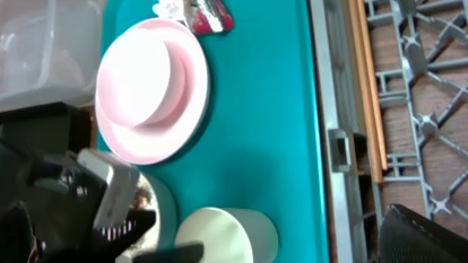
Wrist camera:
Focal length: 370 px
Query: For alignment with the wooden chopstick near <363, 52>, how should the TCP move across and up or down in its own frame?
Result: right by 138 millimetres; down by 33 millimetres
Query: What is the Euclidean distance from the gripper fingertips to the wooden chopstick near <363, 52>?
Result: 273 millimetres
